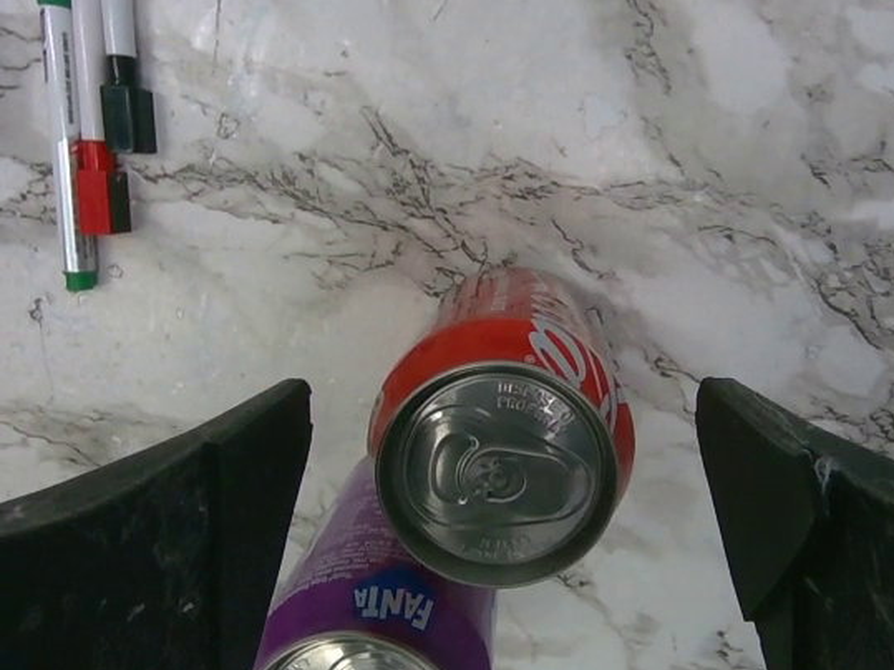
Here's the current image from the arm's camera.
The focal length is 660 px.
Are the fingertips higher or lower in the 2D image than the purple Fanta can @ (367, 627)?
higher

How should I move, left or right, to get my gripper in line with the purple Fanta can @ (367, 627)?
left

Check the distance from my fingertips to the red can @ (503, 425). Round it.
about 1 centimetre

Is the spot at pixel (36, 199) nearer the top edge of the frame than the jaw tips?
yes

